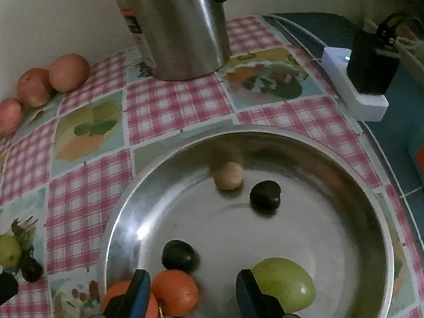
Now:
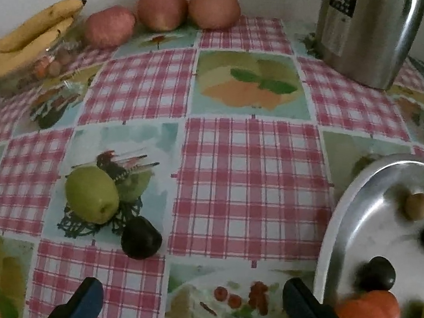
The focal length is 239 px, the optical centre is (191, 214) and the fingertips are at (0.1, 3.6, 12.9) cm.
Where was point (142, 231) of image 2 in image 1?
[28, 265]
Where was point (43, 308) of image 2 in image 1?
out of view
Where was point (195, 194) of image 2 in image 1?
[55, 233]
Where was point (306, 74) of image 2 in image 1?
[129, 101]
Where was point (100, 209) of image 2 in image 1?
[9, 259]
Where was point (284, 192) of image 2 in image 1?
[102, 213]
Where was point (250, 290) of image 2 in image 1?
[89, 287]
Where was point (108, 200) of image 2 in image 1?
[11, 252]
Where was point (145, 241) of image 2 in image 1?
[31, 271]
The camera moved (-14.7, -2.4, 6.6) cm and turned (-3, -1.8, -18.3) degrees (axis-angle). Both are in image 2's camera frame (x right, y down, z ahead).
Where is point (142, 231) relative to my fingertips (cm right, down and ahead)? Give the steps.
Match in image 1: (28, 265)
Lens distortion: too large to triangulate
Estimated depth ≈ 15.2 cm
Right of the camera = (x - centre x) · depth / focal length = (142 - 191) · 15.2 / 239 = -3.1 cm
Down from the camera = (y - centre y) · depth / focal length = (231 - 214) · 15.2 / 239 = 1.1 cm
Offset = (right, down, depth) - fingertips = (-3.1, 1.1, 15.2) - (0.1, 3.6, 12.9) = (-3.2, -2.5, 2.3) cm
Is that point where the fingertips would close? no
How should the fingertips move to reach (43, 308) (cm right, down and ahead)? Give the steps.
Match in image 1: out of view, so can't triangulate
Estimated depth ≈ 16.2 cm
Right of the camera ≈ -12.5 cm
Down from the camera ≈ 7.9 cm
Offset = (right, down, depth) - fingertips = (-12.5, 7.9, 16.2) - (0.1, 3.6, 12.9) = (-12.6, 4.3, 3.3) cm
Is that point where the fingertips would close? no
